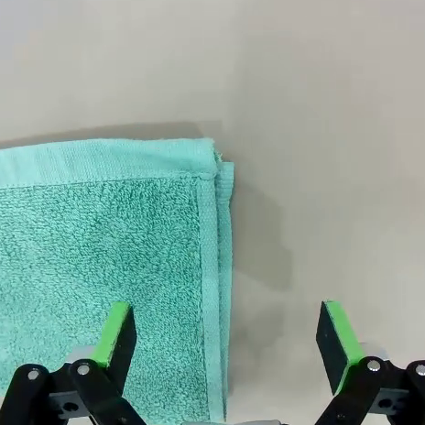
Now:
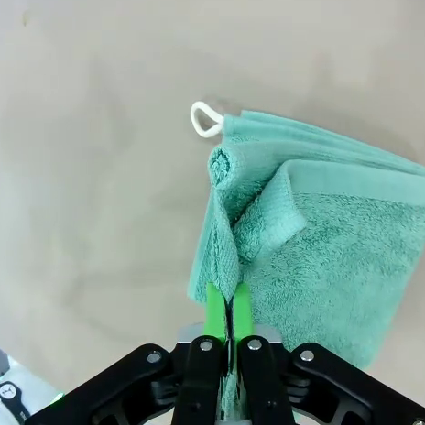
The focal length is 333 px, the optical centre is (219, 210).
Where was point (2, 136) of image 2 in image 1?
out of view
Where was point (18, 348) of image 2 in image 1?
out of view
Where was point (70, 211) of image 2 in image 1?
out of view
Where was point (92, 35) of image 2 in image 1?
out of view
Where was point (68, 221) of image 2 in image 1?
out of view
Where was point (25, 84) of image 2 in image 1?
out of view
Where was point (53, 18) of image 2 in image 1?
out of view
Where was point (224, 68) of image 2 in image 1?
out of view
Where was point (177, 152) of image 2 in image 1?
out of view
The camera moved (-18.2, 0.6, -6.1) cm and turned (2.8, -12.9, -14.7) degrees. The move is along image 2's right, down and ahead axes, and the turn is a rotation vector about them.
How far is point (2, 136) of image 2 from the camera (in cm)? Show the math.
Match in image 1: out of view, so can't triangulate
Depth ≈ 33.3 cm
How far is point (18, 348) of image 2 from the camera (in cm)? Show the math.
Match in image 1: out of view, so can't triangulate
Depth ≈ 42.4 cm
